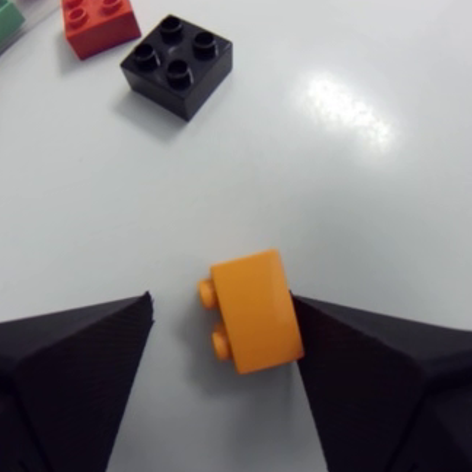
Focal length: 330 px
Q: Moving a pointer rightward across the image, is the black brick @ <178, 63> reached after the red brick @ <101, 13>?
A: yes
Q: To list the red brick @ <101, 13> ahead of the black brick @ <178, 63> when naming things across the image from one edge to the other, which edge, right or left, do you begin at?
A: left
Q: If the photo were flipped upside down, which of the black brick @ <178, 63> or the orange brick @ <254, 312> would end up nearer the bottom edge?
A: the black brick
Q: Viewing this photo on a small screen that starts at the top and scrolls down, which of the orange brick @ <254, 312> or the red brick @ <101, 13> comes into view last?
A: the orange brick
